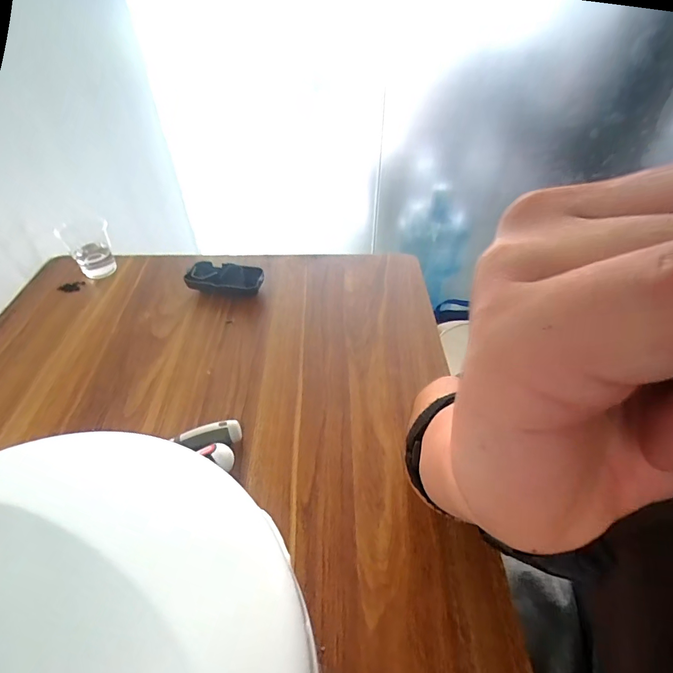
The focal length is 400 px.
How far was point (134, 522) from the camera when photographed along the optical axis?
149mm

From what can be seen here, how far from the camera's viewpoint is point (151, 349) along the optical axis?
515 millimetres

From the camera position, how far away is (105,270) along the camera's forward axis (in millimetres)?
635

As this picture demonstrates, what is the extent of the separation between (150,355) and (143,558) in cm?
40.8

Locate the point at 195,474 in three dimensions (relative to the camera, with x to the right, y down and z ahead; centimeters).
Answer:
(-6.3, 6.2, 17.7)

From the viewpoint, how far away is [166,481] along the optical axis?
170mm

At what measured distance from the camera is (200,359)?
0.496 m

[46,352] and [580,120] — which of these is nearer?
[46,352]

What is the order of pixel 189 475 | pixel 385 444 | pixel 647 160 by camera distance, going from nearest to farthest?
1. pixel 189 475
2. pixel 385 444
3. pixel 647 160

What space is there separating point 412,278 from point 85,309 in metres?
0.482

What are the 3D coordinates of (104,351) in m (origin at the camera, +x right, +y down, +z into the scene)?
(-0.298, 0.019, 0.508)

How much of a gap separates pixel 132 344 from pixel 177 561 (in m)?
0.440

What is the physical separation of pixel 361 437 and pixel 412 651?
17.9cm

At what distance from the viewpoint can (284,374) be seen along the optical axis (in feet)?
1.549

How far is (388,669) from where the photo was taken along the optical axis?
28.1cm

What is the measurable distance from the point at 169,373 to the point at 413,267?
15.33 inches

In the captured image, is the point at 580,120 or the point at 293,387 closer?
the point at 293,387

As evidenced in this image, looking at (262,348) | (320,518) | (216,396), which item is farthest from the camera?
(262,348)

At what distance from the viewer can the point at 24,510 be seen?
145mm

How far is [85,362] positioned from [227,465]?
261 millimetres

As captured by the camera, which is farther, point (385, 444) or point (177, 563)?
point (385, 444)

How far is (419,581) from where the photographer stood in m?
0.320

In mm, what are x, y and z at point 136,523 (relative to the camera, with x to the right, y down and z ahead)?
(-75, 70, 149)
